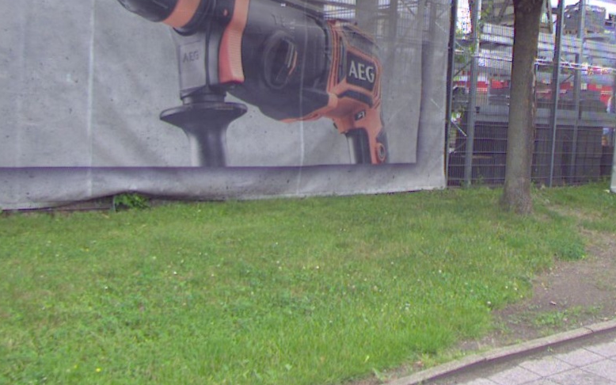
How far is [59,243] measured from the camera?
6474mm

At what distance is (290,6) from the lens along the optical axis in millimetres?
9540

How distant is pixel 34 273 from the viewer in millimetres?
5532

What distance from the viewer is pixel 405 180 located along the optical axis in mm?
10994

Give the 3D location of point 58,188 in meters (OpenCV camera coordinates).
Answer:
(-2.53, -0.04, 8.13)

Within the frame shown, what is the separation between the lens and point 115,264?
230 inches

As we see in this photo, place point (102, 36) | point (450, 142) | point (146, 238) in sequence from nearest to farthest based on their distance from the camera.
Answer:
point (146, 238)
point (102, 36)
point (450, 142)

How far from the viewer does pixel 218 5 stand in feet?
29.4

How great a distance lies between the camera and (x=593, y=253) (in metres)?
7.49

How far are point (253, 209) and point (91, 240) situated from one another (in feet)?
7.83

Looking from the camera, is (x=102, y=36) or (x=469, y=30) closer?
(x=102, y=36)

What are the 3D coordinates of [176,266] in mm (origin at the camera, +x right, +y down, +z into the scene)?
(-971, 524, 5945)

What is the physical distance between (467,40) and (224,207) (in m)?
6.82

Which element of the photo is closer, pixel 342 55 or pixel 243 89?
pixel 243 89

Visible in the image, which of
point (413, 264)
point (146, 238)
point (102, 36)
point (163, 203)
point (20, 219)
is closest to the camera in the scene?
point (413, 264)

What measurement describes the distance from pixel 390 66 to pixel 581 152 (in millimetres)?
5306

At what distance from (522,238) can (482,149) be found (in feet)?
15.3

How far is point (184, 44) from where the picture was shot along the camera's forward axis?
8.79 metres

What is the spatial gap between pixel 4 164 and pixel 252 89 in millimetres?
2927

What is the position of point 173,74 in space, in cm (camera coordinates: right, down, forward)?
(-149, -128, 879)

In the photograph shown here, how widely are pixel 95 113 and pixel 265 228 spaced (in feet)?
7.54

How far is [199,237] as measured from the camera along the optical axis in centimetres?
691

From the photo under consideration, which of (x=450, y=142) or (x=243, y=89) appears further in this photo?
(x=450, y=142)
